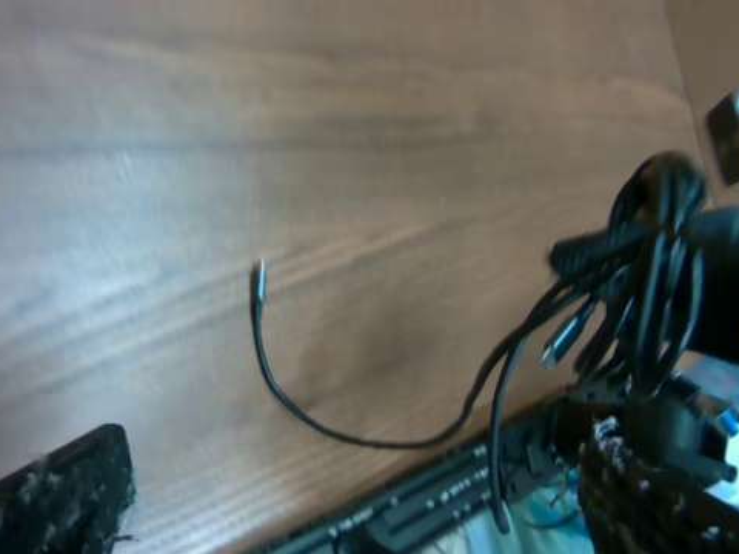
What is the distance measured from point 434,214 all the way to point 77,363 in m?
0.325

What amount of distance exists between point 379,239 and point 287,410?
167 mm

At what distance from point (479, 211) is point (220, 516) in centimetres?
36.7

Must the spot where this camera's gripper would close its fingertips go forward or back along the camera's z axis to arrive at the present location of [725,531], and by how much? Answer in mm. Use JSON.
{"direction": "back", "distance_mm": 34}

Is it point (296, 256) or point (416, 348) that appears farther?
point (416, 348)

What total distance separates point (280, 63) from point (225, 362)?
0.247 metres

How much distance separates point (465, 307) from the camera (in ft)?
1.617

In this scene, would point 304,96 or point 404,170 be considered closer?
point 304,96

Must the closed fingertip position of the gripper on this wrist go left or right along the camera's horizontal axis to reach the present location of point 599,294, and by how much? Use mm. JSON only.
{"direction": "right", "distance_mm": 112}

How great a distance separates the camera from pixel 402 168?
47.3cm

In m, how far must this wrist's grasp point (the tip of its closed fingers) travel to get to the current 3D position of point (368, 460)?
0.335

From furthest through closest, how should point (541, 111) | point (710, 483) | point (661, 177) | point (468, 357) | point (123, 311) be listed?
point (541, 111) → point (468, 357) → point (710, 483) → point (123, 311) → point (661, 177)

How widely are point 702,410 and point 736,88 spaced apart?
0.655 m

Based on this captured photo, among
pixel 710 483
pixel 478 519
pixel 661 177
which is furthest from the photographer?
pixel 478 519

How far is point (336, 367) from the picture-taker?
40.5cm

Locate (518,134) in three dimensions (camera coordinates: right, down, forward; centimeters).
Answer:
(17.1, -16.4, 57.7)

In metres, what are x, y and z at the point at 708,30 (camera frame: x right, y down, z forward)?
(0.547, -0.399, 0.808)

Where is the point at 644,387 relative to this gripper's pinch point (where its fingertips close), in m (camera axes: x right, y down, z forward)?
(0.124, 0.015, 0.127)

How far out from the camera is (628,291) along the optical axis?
22.6cm

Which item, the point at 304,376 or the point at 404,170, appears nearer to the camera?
the point at 304,376

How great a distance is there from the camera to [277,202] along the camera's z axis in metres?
0.396

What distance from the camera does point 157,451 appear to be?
323 millimetres

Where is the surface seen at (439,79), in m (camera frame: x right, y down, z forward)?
(0.072, -0.204, 0.518)

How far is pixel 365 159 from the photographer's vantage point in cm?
45.0

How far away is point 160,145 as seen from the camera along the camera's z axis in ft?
1.150

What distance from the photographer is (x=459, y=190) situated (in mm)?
511

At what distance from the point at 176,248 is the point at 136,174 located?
5.6 cm
